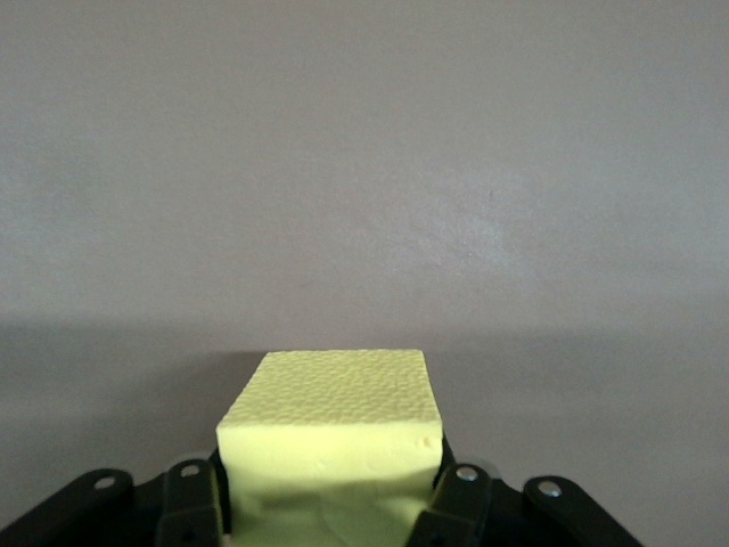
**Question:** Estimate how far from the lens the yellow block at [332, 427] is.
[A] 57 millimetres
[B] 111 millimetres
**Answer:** B

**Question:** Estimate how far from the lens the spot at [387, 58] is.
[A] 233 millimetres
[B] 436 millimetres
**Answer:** A

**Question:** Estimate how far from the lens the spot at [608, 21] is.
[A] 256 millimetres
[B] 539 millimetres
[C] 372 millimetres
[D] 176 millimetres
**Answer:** A

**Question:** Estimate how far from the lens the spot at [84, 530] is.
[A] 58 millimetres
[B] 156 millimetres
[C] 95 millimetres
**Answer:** C

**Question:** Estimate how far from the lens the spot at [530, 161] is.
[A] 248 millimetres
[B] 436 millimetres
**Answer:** A

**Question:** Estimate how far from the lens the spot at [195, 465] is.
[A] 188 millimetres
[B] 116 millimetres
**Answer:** B

